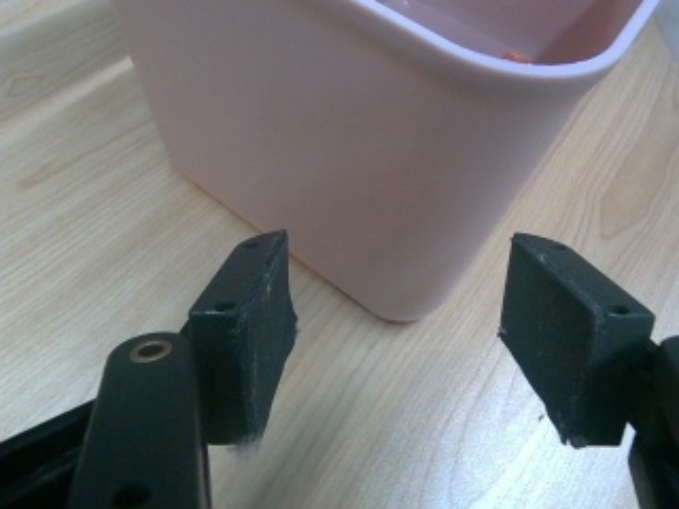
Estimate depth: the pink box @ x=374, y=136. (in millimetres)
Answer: The depth is 95 millimetres.
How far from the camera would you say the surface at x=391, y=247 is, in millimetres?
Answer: The camera is 139 millimetres from the surface at x=391, y=247.
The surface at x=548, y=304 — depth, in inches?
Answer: Somewhere near 3.3 inches.
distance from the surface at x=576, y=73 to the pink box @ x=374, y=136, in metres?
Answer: About 0.039 metres apart.
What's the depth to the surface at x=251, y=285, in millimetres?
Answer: About 82 millimetres from the camera.
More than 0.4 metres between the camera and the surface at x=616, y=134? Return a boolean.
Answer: false
